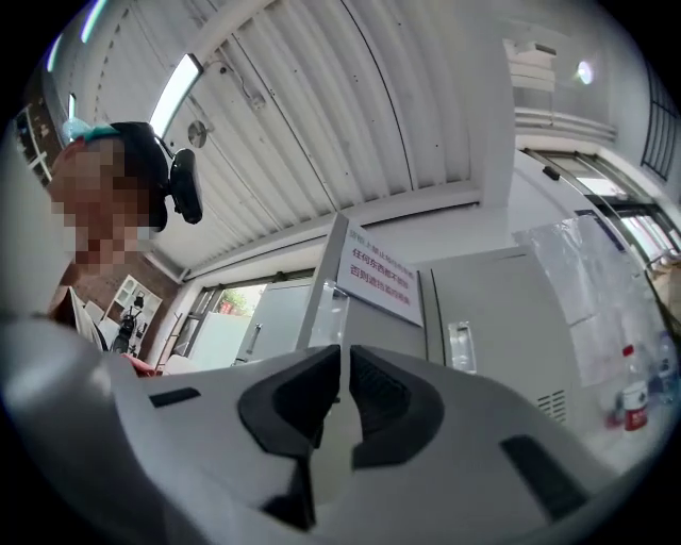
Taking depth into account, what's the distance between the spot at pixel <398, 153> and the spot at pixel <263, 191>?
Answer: approximately 1295 millimeters
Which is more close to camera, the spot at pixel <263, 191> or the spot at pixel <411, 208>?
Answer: the spot at pixel <411, 208>
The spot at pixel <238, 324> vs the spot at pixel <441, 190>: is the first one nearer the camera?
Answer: no
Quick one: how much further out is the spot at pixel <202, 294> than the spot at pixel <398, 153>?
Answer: approximately 1993 millimeters
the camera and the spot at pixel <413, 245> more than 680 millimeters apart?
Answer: yes
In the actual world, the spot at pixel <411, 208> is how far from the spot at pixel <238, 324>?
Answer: approximately 2366 millimeters
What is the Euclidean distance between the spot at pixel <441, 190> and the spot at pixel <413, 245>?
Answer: approximately 543 millimeters
